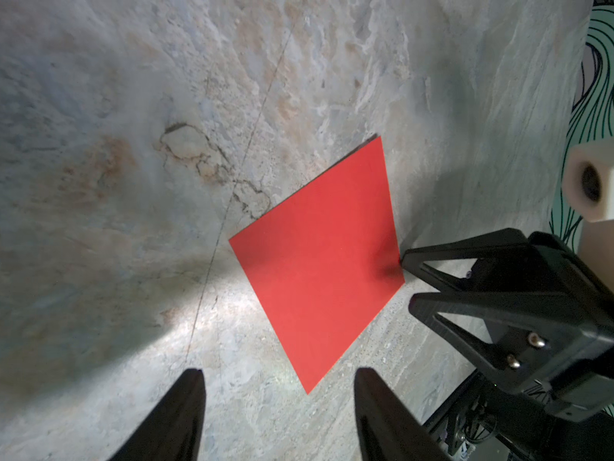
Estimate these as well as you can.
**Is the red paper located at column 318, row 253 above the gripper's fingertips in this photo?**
yes

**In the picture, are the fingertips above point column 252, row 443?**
yes

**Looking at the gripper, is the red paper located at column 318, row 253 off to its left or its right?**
right

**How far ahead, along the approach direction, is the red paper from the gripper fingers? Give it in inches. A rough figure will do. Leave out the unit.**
3

